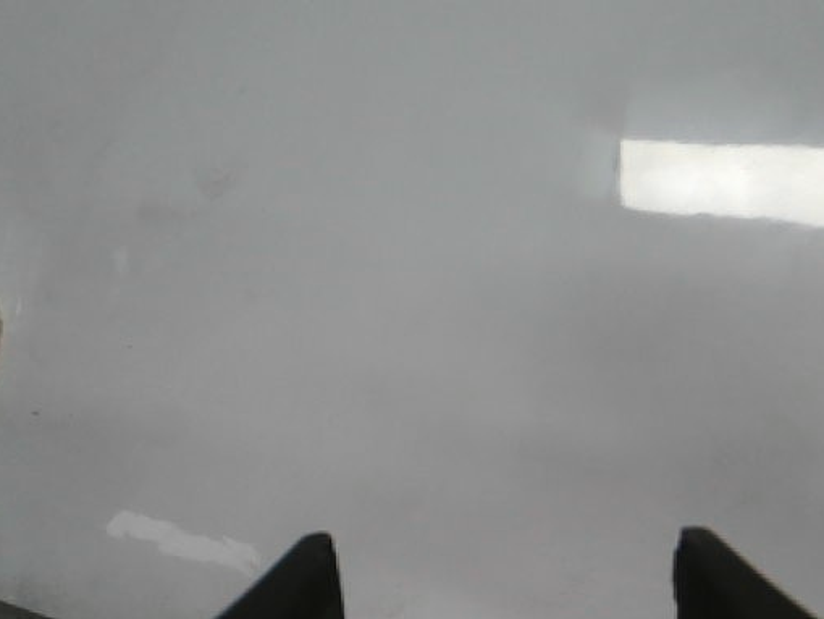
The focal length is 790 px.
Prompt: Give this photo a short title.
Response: Gripper over a bare grey surface

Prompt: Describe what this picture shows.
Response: Two dark gripper fingertips poke in at the bottom over a mostly empty, shiny grey surface with a bright white patch of glare on the right and a fainter pale streak at the lower left.

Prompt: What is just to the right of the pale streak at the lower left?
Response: The tip of the left dark gripper finger is just to the right of the pale streak.

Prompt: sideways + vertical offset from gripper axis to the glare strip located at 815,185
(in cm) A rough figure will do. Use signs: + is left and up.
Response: [-10, 4]

